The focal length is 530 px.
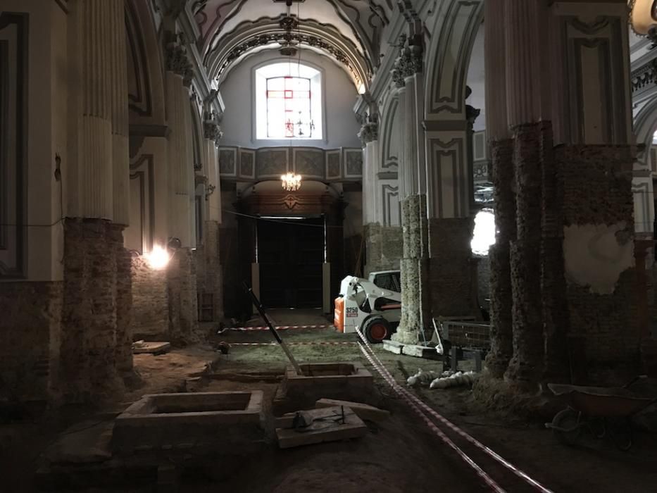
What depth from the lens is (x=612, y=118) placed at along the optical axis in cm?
674

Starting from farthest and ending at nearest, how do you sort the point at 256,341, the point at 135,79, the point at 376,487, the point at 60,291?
1. the point at 256,341
2. the point at 135,79
3. the point at 60,291
4. the point at 376,487

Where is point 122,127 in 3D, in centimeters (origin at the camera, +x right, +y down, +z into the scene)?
(-295, -170, 758)

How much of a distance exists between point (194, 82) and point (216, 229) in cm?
506

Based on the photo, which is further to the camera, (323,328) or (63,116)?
(323,328)

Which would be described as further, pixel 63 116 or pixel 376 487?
pixel 63 116

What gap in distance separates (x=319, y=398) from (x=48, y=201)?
3.93m

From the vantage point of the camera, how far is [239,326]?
17297 millimetres

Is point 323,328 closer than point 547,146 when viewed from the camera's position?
No

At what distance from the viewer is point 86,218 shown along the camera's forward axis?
21.5 feet

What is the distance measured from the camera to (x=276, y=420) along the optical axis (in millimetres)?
5305

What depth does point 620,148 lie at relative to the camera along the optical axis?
6656mm

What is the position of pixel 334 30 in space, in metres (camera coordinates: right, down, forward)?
(0.22, -7.46, 18.25)

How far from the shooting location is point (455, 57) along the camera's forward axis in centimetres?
1164

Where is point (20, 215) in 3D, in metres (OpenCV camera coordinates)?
(-3.48, -0.35, 5.96)

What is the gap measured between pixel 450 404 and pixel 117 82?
6.41 metres

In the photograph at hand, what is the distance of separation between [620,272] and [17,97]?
7476 millimetres

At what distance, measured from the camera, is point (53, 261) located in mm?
6051

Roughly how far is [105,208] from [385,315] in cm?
832

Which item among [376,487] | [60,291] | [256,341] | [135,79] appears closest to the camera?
[376,487]

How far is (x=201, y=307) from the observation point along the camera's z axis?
16266 mm

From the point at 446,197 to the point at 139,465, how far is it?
29.3 feet

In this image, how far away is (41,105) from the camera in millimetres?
6086
